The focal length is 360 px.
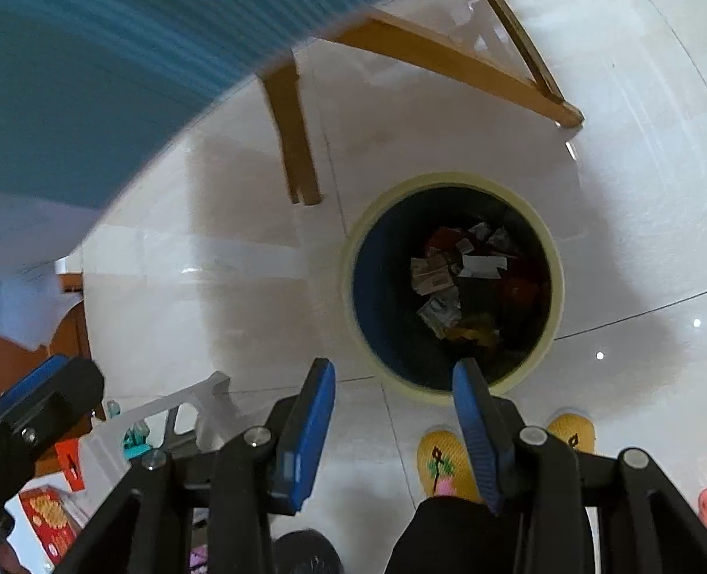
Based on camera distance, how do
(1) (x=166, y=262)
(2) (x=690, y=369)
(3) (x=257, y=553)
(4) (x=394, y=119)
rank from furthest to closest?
(1) (x=166, y=262), (4) (x=394, y=119), (2) (x=690, y=369), (3) (x=257, y=553)

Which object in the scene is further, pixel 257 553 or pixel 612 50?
pixel 612 50

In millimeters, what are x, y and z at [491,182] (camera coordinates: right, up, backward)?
(129, 99, -310)

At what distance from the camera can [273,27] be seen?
0.082m

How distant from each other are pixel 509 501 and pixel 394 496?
2.258 ft

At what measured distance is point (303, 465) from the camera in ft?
0.256

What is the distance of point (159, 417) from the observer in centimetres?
101.6

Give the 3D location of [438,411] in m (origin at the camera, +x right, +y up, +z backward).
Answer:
(0.145, -0.221, -0.588)

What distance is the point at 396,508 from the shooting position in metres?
0.634

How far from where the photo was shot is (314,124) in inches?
27.43

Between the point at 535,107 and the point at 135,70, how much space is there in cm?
46.0

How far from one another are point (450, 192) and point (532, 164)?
241 mm

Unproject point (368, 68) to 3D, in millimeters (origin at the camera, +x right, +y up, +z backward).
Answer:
(21, 445, -633)

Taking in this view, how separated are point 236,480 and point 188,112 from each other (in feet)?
0.391

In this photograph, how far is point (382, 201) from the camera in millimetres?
360

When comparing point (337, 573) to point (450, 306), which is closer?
point (450, 306)

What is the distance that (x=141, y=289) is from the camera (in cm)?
105.9

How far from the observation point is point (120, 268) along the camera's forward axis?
3.771 ft

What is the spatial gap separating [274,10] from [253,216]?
739mm

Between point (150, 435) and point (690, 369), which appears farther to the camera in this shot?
point (150, 435)

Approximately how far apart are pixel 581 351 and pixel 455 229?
0.921 feet

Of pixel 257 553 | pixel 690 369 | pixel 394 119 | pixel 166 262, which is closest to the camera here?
pixel 257 553

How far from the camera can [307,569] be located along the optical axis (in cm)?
60.1
